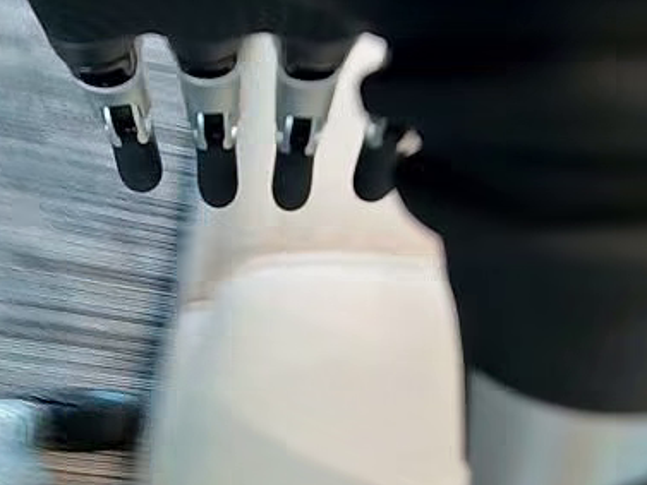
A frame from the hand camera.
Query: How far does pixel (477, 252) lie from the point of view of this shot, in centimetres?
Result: 6.1 centimetres or so.
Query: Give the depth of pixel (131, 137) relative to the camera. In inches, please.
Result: About 6.2 inches from the camera.
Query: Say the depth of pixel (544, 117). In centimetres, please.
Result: The camera is 5.1 centimetres from pixel (544, 117).
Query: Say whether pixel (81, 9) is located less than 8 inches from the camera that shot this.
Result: yes
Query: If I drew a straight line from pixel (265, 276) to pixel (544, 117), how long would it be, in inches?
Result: Looks like 9.7 inches.
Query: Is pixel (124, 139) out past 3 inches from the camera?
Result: yes
